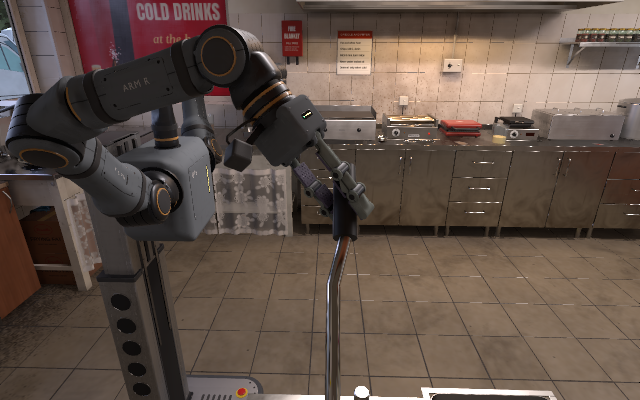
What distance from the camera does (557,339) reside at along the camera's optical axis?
212.3cm

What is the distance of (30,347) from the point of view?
6.737ft

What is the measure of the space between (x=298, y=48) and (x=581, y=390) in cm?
306.3

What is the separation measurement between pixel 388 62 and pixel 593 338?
8.338ft

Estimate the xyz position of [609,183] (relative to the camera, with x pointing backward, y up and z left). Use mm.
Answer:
(-3008, 135, -2364)

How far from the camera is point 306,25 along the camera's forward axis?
3.211 metres

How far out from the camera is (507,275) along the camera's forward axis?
272.8 cm

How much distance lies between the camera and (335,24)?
320.1 cm

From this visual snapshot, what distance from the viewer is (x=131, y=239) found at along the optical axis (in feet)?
3.397

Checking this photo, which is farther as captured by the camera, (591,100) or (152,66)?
(591,100)

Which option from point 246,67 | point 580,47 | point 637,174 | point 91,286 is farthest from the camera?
point 580,47

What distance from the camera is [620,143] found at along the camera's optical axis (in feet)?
9.780

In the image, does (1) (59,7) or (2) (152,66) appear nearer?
(2) (152,66)

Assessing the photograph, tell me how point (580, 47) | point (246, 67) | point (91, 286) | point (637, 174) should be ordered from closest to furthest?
point (246, 67) < point (91, 286) < point (637, 174) < point (580, 47)

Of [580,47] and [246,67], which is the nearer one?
[246,67]

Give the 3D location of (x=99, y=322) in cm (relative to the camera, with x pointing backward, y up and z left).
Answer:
(-224.4, -74.6, 134.3)

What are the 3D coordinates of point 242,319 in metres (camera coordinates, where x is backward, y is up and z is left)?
(-2.273, -0.737, 0.478)

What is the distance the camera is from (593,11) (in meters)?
3.114

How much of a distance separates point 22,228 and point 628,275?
14.044 feet

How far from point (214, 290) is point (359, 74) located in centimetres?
221.9

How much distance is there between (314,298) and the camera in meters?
2.471

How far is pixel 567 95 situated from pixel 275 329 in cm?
328.0

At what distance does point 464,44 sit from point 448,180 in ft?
4.061
